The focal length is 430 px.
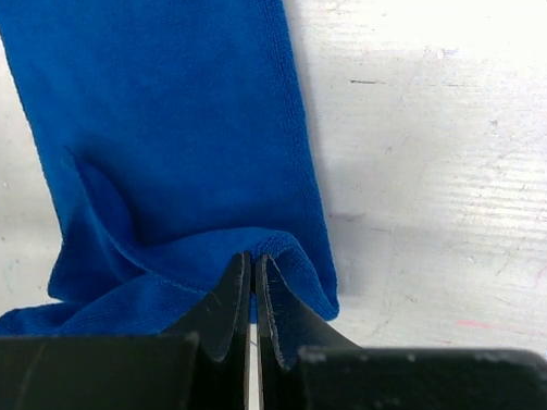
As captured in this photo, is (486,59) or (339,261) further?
(339,261)

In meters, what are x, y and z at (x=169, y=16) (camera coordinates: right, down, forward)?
(-0.045, -0.080, 0.181)

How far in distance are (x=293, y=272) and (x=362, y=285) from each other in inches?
1.53

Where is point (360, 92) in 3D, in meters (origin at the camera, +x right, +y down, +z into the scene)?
(0.035, -0.045, 0.175)

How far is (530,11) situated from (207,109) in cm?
12.7

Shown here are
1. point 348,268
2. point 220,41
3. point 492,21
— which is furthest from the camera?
point 348,268

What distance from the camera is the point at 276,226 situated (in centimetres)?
19.5

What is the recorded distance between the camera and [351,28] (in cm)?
16.8

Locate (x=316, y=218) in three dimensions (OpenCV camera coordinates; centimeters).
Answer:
(1.9, 0.6, 19.0)

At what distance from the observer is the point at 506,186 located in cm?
17.1

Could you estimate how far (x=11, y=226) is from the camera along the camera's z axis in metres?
0.249

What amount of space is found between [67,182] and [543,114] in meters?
0.218

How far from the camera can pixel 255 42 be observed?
0.571 ft

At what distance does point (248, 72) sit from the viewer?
178mm

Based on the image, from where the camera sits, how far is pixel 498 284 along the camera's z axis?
0.184m

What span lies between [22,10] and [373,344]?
23.3 cm

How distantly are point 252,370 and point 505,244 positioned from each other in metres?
0.127

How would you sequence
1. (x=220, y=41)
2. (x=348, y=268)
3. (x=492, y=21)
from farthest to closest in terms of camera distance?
(x=348, y=268), (x=220, y=41), (x=492, y=21)

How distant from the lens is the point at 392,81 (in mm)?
170

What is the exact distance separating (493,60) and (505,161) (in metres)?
0.038

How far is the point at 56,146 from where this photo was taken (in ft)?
0.715

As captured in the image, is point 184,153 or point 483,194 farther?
point 184,153

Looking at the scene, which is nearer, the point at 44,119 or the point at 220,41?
the point at 220,41
